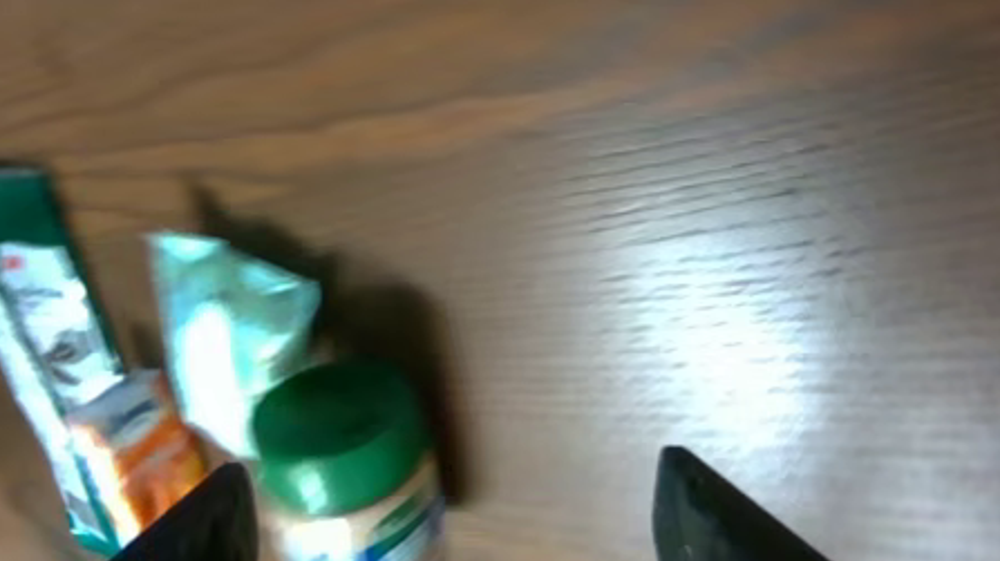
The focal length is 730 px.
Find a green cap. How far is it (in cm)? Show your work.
Pixel: (338, 423)
Endpoints: (257, 449), (423, 426)
Size in the image = sqrt((423 - 257)^2 + (449 - 426)^2) = 168 px
True size: about 6.1 cm
Distance = focal length * true size / size in the image = 730 * 6.1 / 168 = 26.5 cm
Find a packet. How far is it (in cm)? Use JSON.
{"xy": [233, 302], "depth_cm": 29.0}
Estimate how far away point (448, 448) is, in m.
0.306
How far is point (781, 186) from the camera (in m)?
0.194
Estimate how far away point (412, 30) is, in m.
0.231
